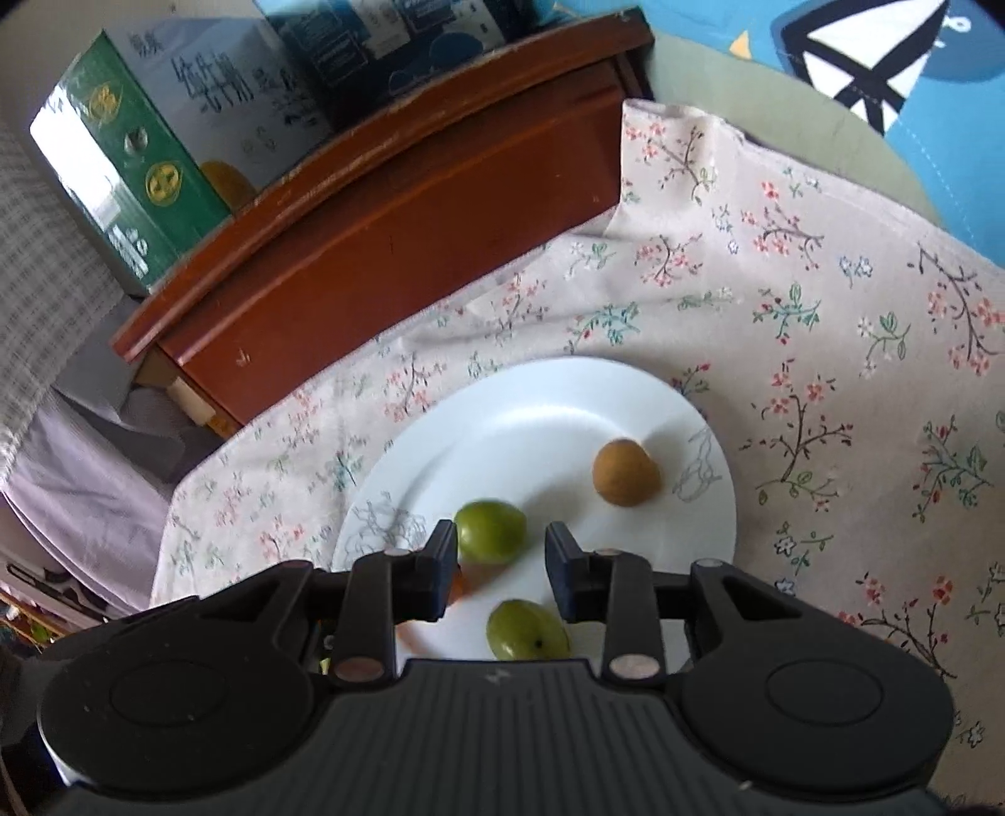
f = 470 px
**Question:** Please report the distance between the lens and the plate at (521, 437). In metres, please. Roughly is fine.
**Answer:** 0.25 m.

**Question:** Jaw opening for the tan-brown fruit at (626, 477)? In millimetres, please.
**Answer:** 26 mm.

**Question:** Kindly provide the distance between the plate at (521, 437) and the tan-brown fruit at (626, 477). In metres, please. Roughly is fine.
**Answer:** 0.08 m.

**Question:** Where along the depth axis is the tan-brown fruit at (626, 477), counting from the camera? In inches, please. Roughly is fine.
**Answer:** 7 in.

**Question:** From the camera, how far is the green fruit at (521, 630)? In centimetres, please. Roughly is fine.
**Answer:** 16 cm.

